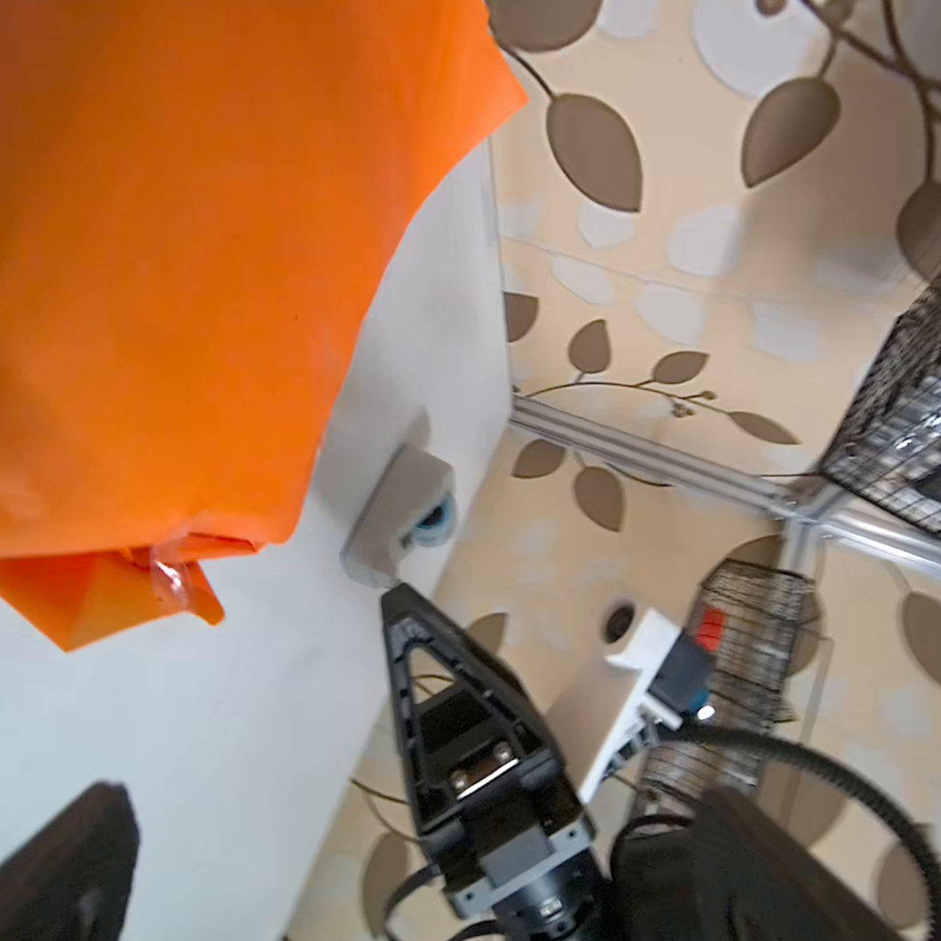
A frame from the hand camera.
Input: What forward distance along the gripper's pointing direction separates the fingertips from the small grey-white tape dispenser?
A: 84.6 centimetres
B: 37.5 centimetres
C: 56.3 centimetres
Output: B
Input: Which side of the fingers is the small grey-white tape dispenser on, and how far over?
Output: left 0.9 centimetres
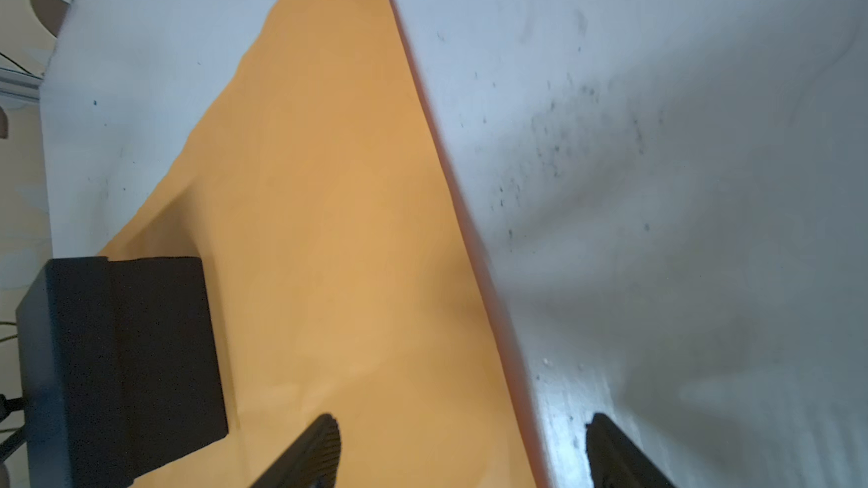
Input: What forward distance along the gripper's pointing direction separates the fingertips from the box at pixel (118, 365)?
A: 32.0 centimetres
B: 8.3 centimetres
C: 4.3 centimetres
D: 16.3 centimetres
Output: B
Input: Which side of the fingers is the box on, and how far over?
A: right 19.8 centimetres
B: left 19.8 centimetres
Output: B
